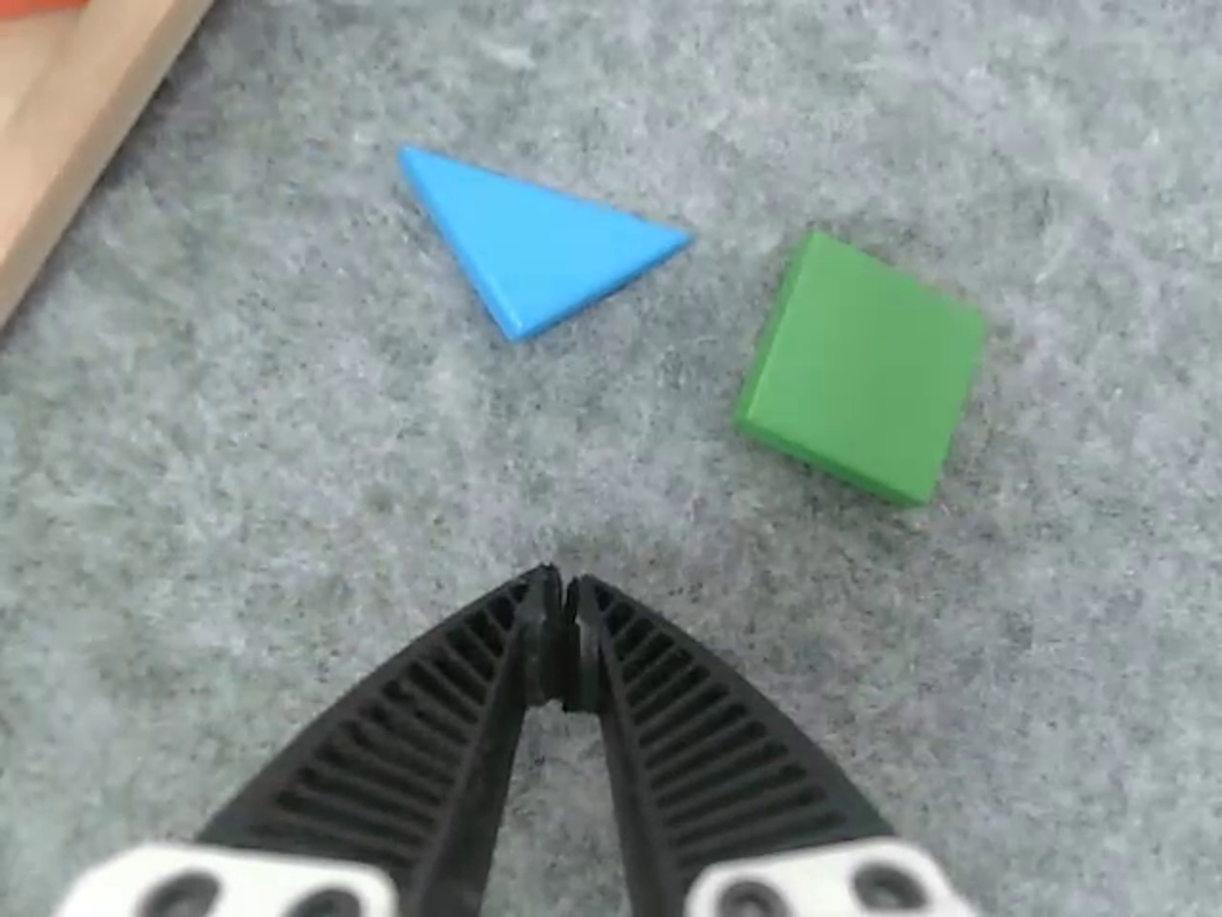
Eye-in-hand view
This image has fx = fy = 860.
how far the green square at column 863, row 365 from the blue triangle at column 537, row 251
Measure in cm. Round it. ~6 centimetres
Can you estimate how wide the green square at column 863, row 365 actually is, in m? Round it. ~0.04 metres
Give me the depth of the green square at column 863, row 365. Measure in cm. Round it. ~14 centimetres
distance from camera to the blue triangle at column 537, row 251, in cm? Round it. ~14 centimetres
